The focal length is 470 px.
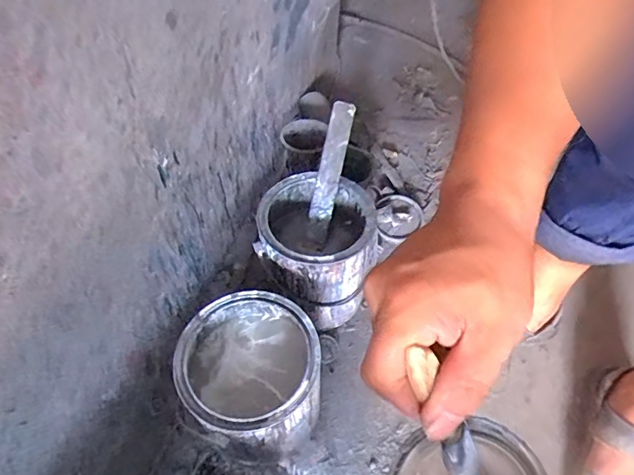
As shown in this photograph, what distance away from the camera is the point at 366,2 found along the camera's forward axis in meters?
1.485

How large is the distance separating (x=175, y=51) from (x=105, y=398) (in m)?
0.414

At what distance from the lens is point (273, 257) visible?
62.8 cm

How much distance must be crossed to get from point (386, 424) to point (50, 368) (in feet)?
1.473

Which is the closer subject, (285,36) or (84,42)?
(84,42)

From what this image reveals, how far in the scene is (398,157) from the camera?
1.012m

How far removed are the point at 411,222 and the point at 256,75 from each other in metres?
0.382

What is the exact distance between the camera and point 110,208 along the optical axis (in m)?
0.470

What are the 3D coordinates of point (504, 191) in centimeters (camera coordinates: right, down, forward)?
(9.4, -2.3, 23.3)

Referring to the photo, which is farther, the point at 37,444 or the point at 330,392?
the point at 330,392

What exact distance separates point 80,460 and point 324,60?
39.20 inches

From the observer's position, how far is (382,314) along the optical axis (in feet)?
0.713

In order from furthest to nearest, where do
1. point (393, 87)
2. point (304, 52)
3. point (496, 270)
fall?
point (393, 87), point (304, 52), point (496, 270)

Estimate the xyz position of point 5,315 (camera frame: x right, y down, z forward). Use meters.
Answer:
(-0.250, 0.063, 0.376)

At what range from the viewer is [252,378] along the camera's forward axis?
586mm

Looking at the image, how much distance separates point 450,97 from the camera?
1173mm

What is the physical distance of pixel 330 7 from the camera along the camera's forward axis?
3.416 feet

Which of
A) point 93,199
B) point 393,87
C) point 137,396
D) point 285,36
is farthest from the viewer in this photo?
point 393,87

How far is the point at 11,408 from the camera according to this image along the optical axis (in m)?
0.417

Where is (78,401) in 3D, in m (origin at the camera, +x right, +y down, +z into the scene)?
(-0.263, 0.180, 0.514)

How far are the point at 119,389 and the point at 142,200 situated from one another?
0.251 m

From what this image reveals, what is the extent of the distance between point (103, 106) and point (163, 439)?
0.470 metres

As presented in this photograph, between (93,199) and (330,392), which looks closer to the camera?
(93,199)
